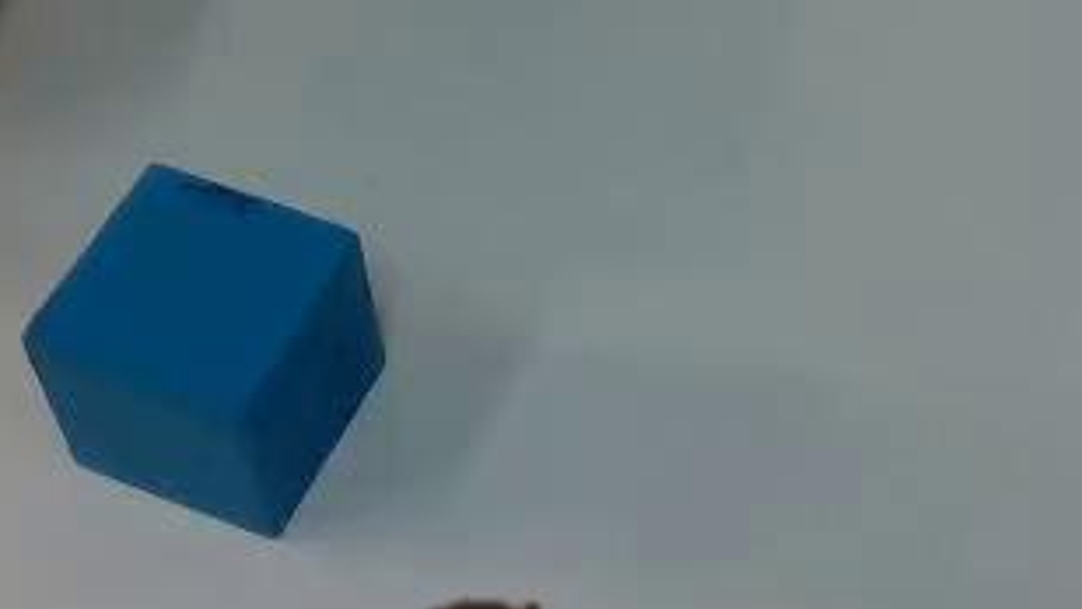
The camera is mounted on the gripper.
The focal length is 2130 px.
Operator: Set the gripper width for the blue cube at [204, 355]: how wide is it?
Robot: 6.7 cm
